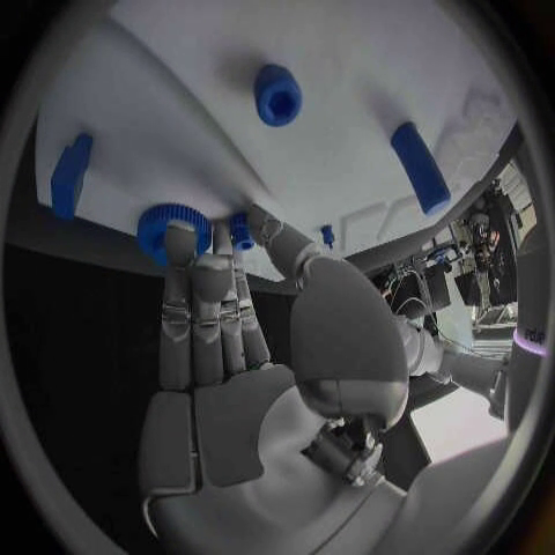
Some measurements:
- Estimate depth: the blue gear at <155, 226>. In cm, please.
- around 8.5 cm
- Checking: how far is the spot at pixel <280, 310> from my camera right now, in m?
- around 1.241 m
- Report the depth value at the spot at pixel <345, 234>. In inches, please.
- around 7.1 in
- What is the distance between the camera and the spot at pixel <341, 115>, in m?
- around 0.055 m
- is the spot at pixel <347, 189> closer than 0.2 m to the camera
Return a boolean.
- true
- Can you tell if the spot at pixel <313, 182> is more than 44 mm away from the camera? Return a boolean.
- true
